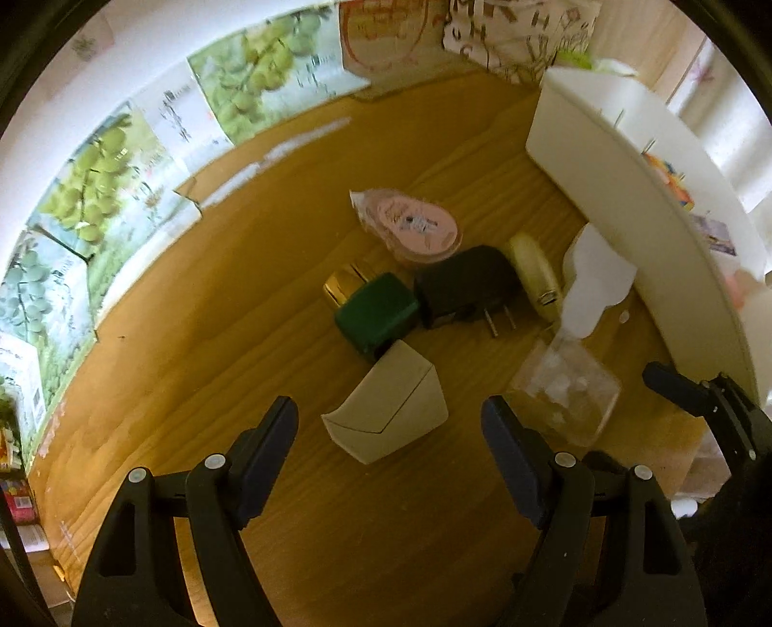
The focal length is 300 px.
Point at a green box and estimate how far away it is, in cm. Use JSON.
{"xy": [379, 314], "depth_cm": 13.5}
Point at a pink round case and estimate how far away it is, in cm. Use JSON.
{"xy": [415, 227], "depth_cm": 17.0}
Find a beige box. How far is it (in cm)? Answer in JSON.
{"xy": [386, 410], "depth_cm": 13.5}
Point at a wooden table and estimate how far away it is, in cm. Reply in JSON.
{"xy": [270, 270], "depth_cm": 18.3}
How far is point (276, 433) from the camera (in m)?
0.090
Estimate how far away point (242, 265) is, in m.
0.185
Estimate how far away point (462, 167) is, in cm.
20.8
